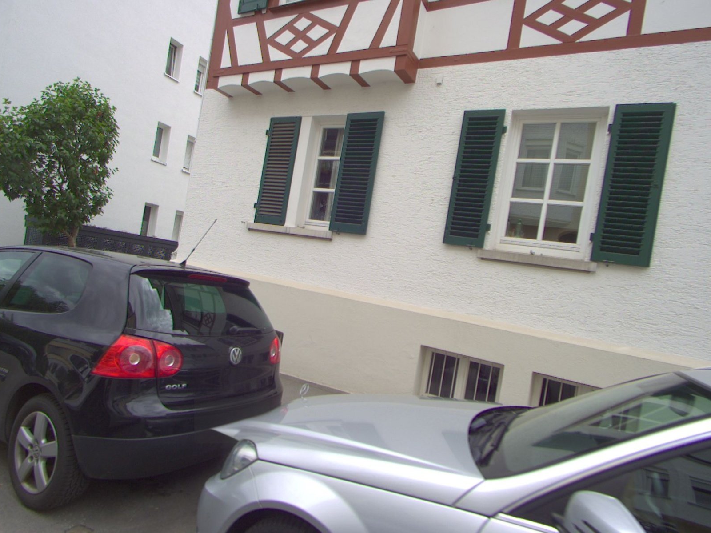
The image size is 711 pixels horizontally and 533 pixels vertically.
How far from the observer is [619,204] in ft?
14.6

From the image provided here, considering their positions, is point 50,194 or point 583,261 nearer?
point 583,261

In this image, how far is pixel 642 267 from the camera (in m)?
4.37

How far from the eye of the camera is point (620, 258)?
4423mm

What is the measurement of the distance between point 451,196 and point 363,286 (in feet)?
5.17

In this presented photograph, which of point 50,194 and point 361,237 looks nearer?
point 361,237

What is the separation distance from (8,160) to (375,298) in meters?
8.63

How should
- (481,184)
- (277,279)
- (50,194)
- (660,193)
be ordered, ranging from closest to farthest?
(660,193)
(481,184)
(277,279)
(50,194)

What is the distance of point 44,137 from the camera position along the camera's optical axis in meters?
9.08

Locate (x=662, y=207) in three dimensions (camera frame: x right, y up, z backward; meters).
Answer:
(2.93, 0.54, -4.28)

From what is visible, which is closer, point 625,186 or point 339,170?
point 625,186

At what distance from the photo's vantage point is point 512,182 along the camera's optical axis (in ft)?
17.2

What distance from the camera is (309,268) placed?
6287mm

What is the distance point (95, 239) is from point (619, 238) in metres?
12.1

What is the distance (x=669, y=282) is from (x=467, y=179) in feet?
7.36

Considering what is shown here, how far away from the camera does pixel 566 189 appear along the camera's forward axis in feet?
16.7

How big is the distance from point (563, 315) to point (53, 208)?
1091cm

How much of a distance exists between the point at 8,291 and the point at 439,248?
4204 millimetres

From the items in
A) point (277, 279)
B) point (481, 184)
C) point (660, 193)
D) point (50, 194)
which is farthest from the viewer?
point (50, 194)

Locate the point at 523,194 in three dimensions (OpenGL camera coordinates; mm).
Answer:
(2003, 828, -5303)

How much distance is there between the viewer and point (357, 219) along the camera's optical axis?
19.2ft

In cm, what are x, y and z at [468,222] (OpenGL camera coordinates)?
(131, 49, -514)

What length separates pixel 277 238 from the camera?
6.61 meters
